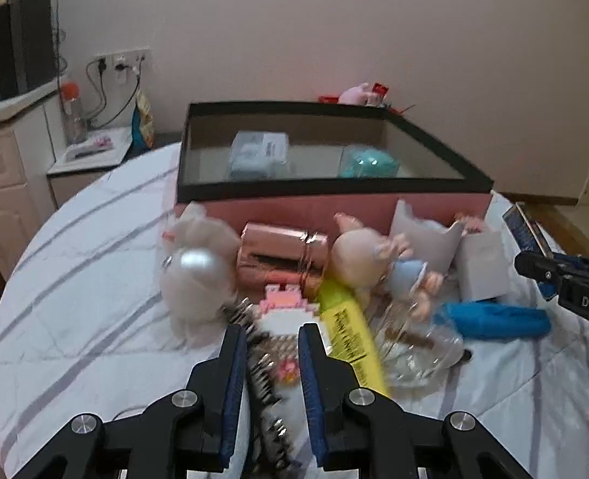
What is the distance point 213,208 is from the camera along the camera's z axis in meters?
0.219

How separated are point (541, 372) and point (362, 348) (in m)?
0.143

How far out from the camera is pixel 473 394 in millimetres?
160

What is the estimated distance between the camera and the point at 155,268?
0.723 ft

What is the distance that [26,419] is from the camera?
0.369 feet

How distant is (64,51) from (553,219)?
325.4 centimetres

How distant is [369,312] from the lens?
0.212 m

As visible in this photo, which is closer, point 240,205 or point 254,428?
point 254,428

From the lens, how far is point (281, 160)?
12.05 inches

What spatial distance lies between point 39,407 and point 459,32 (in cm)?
195.9

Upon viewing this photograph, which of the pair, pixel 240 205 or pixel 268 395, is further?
pixel 240 205

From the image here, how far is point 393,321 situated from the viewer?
0.617 feet

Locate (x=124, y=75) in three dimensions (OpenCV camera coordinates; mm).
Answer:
(-683, -684, 1128)

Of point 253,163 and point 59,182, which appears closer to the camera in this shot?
point 253,163

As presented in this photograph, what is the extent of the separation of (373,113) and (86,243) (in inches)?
15.70

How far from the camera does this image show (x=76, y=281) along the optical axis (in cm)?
19.8

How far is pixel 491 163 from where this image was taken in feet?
6.202

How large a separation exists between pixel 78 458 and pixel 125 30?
1467 mm

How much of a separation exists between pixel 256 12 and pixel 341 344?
1385mm

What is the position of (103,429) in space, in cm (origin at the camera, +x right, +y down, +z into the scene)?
(-4.4, 4.4, 5.9)

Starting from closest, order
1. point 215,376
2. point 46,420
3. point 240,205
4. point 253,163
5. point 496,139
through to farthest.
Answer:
point 215,376
point 46,420
point 240,205
point 253,163
point 496,139

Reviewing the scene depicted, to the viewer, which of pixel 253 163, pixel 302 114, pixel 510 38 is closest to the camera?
pixel 253 163

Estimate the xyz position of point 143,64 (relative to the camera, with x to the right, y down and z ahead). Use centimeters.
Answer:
(-60.6, -72.9, 113.7)
